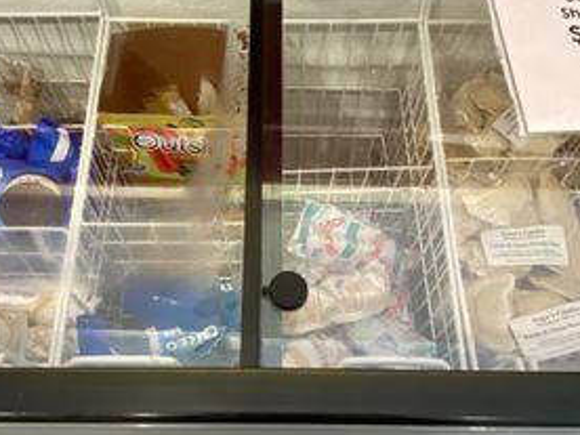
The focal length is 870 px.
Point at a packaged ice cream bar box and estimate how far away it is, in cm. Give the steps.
Location: (175, 148)
Edges: (104, 133), (244, 158)
Span in pixels = √((244 - 104)² + (158 - 133)²) = 142 px
Physical span ≈ 16.7 cm
Distance from the camera = focal length × physical span / span in pixels = 870 × 16.7 / 142 = 102.3 cm
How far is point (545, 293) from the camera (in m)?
0.865
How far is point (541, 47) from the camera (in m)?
0.796
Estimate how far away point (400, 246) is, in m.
0.931
